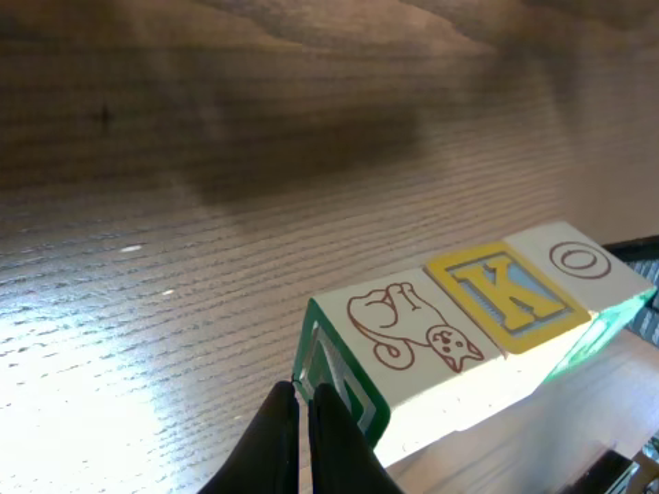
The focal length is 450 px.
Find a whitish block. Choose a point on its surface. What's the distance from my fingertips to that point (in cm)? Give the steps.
Where the fingertips would meet: at (300, 405), depth: about 9.5 cm
Whitish block: at (394, 345), depth: about 9.0 cm
Ahead = object depth - fingertip depth = 9.0 - 9.5 = -0.5 cm
Right of the fingertips: about 1.9 cm
Down from the fingertips: about -1.4 cm
Distance = sqrt(ahead^2 + right^2 + down^2) = sqrt((-0.5)^2 + 1.9^2 + (-1.4)^2) = 2.4 cm
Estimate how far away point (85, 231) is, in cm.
11.5
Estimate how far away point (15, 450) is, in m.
0.120
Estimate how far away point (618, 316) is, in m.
0.118
